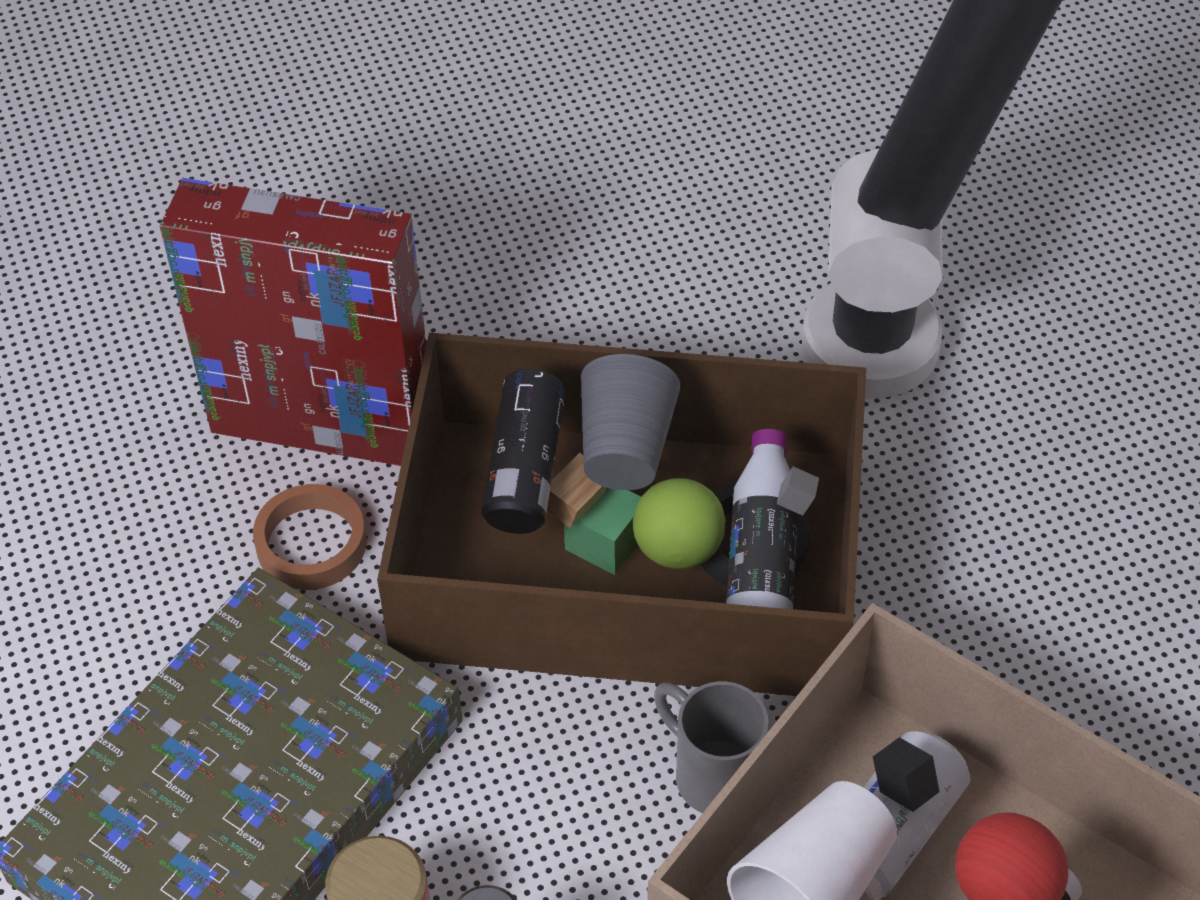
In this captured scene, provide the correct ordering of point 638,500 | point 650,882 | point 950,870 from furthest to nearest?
point 638,500 > point 950,870 > point 650,882

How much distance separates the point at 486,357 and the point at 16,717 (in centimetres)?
49.9

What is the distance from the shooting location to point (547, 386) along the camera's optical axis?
1.828 meters

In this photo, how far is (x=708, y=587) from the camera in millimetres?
1872

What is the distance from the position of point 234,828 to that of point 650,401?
1.586 ft

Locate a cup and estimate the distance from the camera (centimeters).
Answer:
(819, 850), 156.2 centimeters

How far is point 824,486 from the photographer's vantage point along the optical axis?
1.935m

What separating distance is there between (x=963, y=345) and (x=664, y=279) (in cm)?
29.1

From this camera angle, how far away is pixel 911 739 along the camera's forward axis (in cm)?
171.5

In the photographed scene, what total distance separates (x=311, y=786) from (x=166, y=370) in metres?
0.502

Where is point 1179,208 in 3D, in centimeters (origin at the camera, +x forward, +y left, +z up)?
(213.9, -57.0, 23.7)

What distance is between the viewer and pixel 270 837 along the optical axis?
167.5 centimetres

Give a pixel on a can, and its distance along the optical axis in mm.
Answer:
[523,451], 1794 mm

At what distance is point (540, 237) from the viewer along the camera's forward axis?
212.4 cm

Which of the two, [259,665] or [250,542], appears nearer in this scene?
[259,665]

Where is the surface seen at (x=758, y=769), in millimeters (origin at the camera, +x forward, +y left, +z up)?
(1657, -121, -243)

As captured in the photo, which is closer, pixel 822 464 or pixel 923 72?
pixel 923 72

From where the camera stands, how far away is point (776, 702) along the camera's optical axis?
1.805m

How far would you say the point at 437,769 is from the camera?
177.1cm
